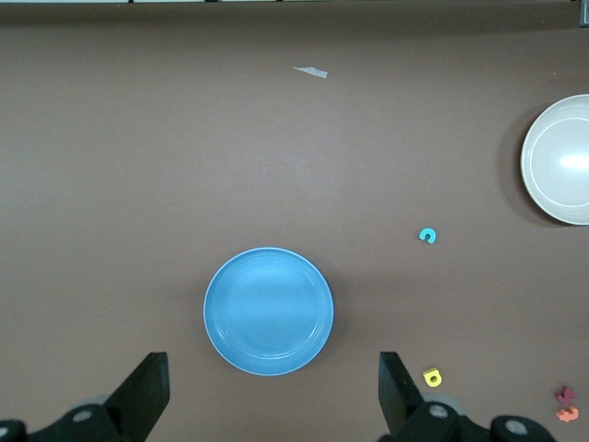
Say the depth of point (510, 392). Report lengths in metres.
approximately 0.570 metres
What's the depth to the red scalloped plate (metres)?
not in frame
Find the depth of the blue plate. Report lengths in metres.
approximately 0.560 metres
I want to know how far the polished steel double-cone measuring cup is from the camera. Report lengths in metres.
can't see any polished steel double-cone measuring cup
